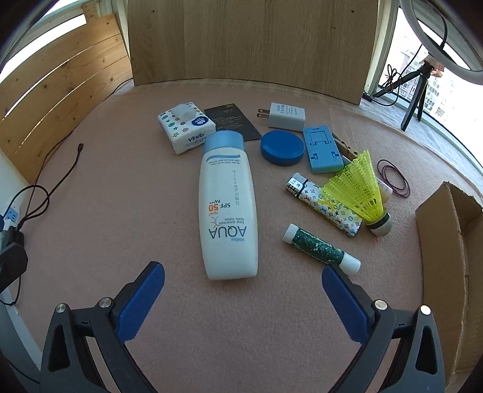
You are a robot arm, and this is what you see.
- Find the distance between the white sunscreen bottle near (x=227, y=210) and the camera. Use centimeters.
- 13.9 cm
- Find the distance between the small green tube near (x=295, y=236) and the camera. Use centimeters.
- 14.0 cm
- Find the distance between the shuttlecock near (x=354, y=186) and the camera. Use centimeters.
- 14.6 cm
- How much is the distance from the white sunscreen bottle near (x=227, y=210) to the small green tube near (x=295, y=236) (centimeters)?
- 5.7 cm
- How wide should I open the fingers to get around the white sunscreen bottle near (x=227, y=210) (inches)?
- 1.8 in
